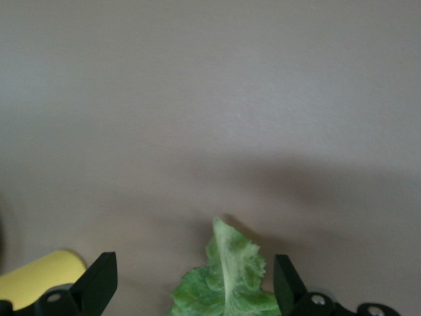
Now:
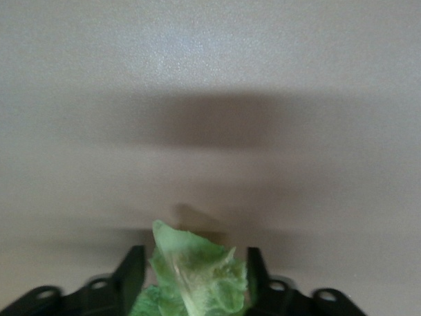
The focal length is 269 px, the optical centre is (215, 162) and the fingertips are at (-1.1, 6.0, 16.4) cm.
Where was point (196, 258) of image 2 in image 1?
[235, 244]
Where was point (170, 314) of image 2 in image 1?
[212, 284]
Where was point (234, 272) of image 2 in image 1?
[256, 262]
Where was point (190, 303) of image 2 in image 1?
[227, 278]
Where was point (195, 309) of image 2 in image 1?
[229, 282]
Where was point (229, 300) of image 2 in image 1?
[250, 281]
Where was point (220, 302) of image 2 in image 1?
[245, 281]
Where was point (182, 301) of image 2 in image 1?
[222, 276]
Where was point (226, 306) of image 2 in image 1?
[248, 285]
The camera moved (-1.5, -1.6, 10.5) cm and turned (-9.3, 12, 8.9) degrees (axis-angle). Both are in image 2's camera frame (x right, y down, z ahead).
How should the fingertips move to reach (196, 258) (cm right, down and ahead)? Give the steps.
In image 1: (235, 244)
Lens distortion: small
With the camera's turn undone = (235, 244) rotated by (9.3, -12, -8.9) degrees = (188, 199)
Parallax in y = 199 - 258 = -59 px
Pixels from centre = 199 - 162 = 37 px
Depth = (focal length * move down - pixels from centre * move ahead) / parallax = (269 * (-1.6) - 37 * 10.5) / (-59) = (-430.4 - 388.5) / (-59) = -818.9 / (-59) = 13.9 cm
Right of the camera = (x - centre x) * depth / focal length = (196 - 215) * 13.9 / 269 = -1.0 cm
Down from the camera = (y - centre y) * depth / focal length = (258 - 162) * 13.9 / 269 = 5.0 cm
Offset = (right, down, depth) - fingertips = (-1.0, 5.0, 13.9) - (-1.1, 6.0, 16.4) = (0.1, -1.0, -2.5) cm
Between the fingers? maybe
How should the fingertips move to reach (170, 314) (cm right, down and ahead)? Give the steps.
In image 1: (212, 284)
Lens distortion: small
With the camera's turn undone = (212, 284) rotated by (9.3, -12, -8.9) degrees = (172, 239)
Parallax in y = 239 - 314 = -75 px
Pixels from centre = 239 - 162 = 77 px
Depth = (focal length * move down - pixels from centre * move ahead) / parallax = (269 * (-1.6) - 77 * 10.5) / (-75) = (-430.4 - 808.5) / (-75) = -1238.9 / (-75) = 16.5 cm
Right of the camera = (x - centre x) * depth / focal length = (170 - 215) * 16.5 / 269 = -2.8 cm
Down from the camera = (y - centre y) * depth / focal length = (314 - 162) * 16.5 / 269 = 9.3 cm
Offset = (right, down, depth) - fingertips = (-2.8, 9.3, 16.5) - (-1.1, 6.0, 16.4) = (-1.7, 3.3, 0.1) cm
Between the fingers? no
